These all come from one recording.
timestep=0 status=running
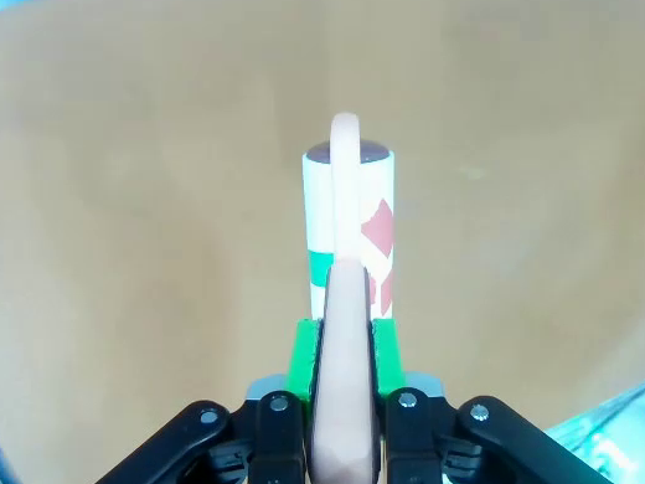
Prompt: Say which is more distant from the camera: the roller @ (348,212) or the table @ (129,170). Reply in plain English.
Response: The table is more distant.

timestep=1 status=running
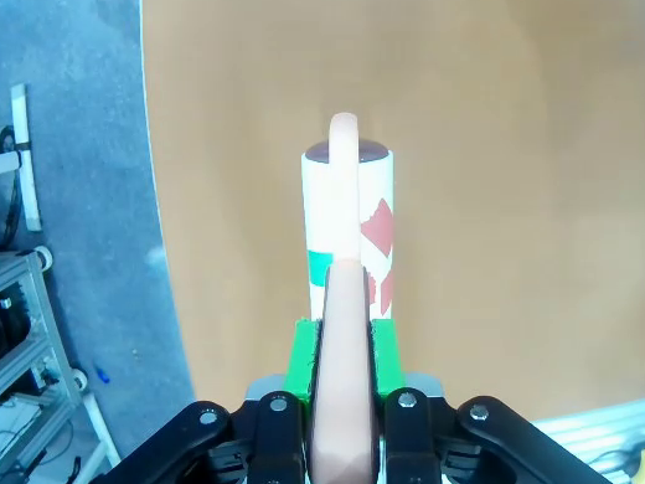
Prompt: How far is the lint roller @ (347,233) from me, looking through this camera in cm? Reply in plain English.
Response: 16.0 centimeters or so.

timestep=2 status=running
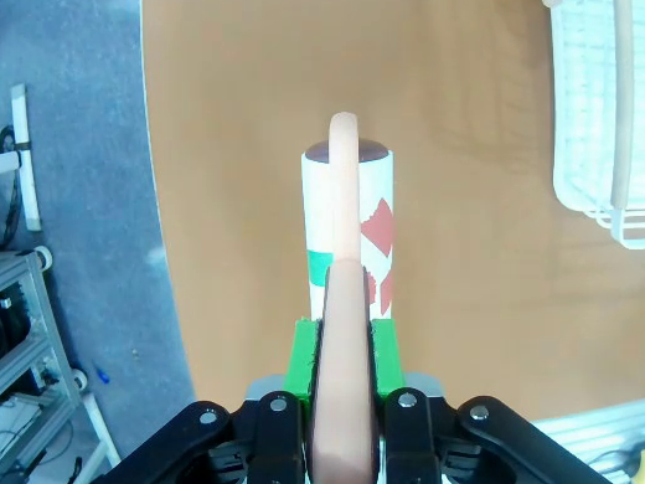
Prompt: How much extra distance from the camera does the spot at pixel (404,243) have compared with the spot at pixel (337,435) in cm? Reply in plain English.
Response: Around 32.9 centimeters, I think.

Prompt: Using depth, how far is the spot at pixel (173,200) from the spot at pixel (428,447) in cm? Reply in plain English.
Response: Roughly 40.3 centimeters in a straight line.

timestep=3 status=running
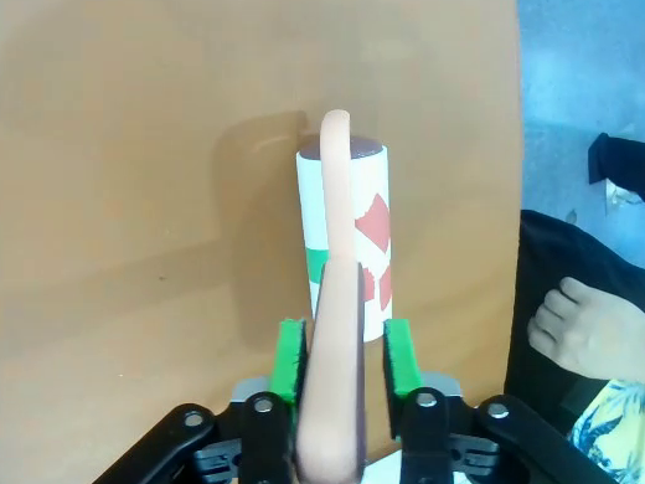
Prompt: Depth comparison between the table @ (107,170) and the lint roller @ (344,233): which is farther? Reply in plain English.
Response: The farther one is the table.

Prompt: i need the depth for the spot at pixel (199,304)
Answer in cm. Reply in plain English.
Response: I'd estimate 23.8 centimeters.

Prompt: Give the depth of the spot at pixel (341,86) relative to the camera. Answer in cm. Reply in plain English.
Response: 23.1 centimeters.

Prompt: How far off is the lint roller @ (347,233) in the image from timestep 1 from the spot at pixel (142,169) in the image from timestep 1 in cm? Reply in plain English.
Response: Looks like 128.9 centimeters.

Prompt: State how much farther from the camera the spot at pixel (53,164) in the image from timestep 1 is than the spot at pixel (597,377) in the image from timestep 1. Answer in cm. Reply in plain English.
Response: Just about 85.9 centimeters.

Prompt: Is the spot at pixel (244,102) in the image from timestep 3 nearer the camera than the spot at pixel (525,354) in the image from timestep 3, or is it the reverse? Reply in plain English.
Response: That would be the spot at pixel (244,102) in the image from timestep 3.

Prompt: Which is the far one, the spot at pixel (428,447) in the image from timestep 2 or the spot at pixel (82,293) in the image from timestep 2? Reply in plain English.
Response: I think the spot at pixel (82,293) in the image from timestep 2.

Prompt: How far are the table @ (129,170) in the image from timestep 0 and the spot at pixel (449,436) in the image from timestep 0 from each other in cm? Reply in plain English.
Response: Looks like 33.7 centimeters.

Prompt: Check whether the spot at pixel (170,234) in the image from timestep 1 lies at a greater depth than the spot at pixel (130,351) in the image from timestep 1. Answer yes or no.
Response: No.

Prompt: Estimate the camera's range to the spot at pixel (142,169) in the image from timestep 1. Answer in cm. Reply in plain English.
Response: Roughly 130.0 centimeters.

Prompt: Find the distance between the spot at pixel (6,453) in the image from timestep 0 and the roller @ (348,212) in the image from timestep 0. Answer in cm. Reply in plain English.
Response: Estimated: 52.3 centimeters.

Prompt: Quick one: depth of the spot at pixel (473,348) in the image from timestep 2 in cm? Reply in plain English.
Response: Roughly 46.2 centimeters.

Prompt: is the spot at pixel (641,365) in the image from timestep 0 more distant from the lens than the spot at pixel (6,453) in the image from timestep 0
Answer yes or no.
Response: Yes.

